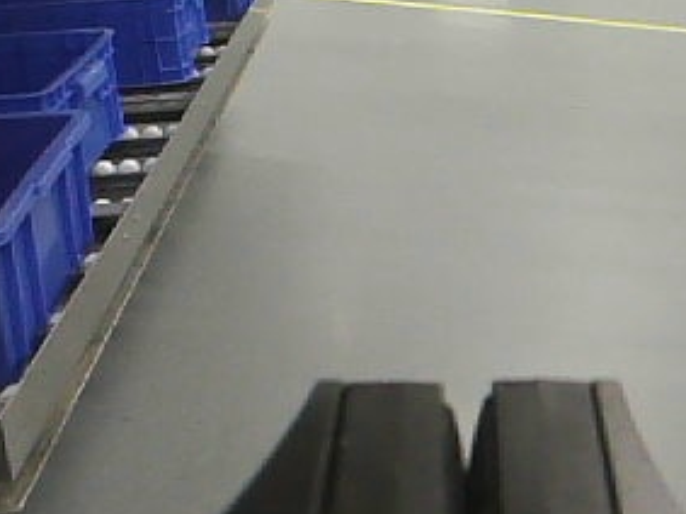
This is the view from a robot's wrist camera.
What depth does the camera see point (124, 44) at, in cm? 202.3 cm
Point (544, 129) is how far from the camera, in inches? 117.1 in
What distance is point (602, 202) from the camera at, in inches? 101.2 in
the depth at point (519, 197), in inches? 101.5 in
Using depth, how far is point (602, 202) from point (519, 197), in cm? 18.2 cm
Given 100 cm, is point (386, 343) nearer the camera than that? no
